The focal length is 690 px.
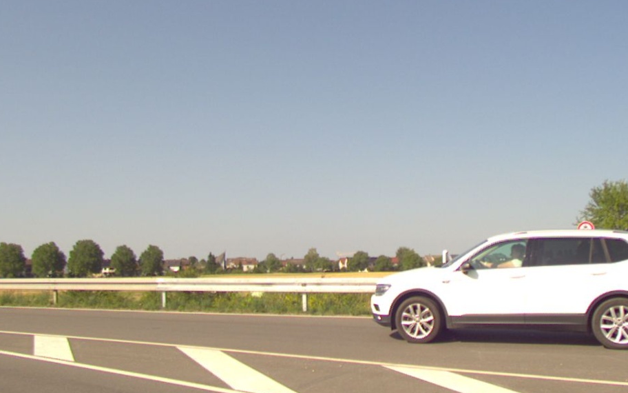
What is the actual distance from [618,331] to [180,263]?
1265 inches

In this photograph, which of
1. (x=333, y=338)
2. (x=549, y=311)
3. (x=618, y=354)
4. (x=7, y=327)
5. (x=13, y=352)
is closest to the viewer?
(x=618, y=354)

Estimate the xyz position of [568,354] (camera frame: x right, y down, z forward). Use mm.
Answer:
(3338, 2007, 8850)

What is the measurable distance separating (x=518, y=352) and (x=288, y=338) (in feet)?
12.0

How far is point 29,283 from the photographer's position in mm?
19759

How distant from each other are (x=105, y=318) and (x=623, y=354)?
36.1ft

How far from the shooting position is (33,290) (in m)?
19.6

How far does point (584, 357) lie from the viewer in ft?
27.9

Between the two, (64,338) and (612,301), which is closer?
(612,301)

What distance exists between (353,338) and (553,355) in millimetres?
3296

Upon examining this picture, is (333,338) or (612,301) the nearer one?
(612,301)

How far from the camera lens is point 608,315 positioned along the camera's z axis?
9125 mm

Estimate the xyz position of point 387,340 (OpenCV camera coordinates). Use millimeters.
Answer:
(1148, 2171, 10554)

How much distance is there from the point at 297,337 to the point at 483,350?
315 centimetres

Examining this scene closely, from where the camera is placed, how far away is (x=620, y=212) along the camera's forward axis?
2439 inches

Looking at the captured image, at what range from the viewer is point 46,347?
10529 millimetres

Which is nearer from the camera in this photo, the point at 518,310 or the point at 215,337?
the point at 518,310

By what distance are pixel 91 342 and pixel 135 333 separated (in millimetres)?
1221

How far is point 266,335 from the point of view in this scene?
11345mm

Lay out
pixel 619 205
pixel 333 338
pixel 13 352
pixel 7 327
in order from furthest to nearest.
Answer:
pixel 619 205 → pixel 7 327 → pixel 333 338 → pixel 13 352

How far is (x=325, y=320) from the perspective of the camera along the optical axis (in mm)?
13850

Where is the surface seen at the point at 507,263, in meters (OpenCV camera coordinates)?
(2.81, 0.95, 9.90)

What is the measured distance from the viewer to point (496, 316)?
31.6ft
